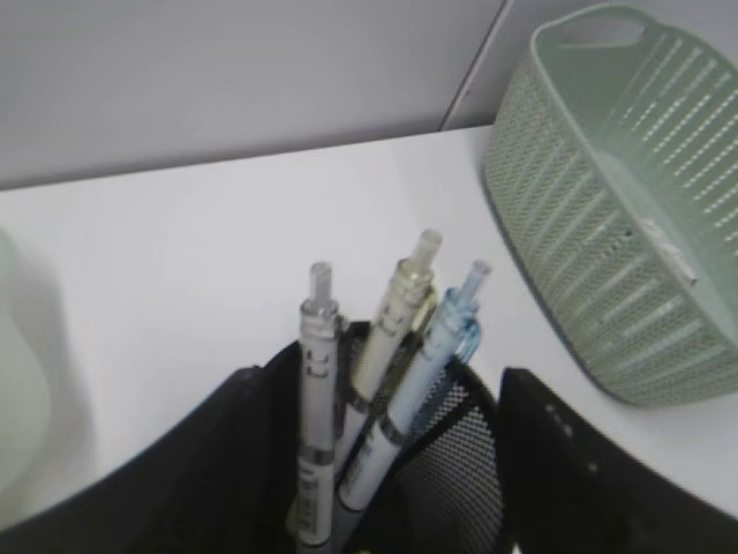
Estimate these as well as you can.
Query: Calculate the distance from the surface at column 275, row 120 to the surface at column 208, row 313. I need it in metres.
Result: About 0.154 metres, straight-line.
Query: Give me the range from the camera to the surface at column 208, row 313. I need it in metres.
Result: Approximately 0.328 metres.
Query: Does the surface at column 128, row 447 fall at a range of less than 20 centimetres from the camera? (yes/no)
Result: no
